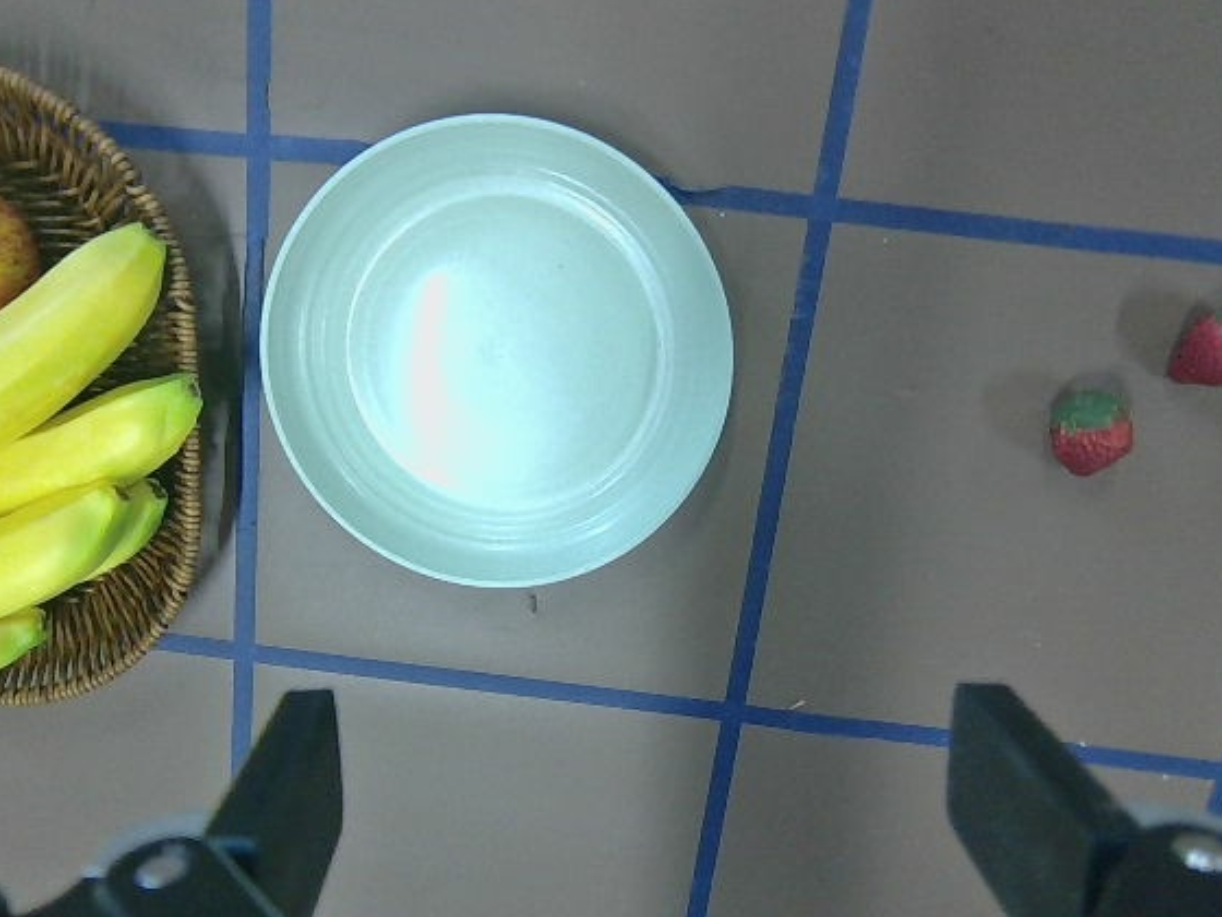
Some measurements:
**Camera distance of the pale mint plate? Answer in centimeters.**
44.1 cm

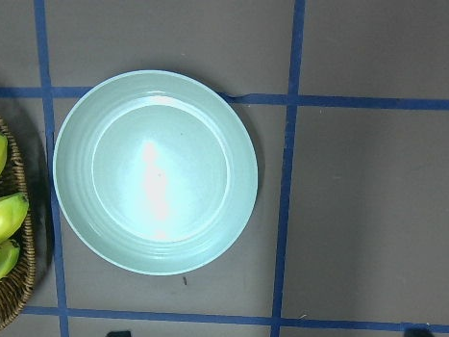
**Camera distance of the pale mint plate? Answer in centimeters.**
44.7 cm

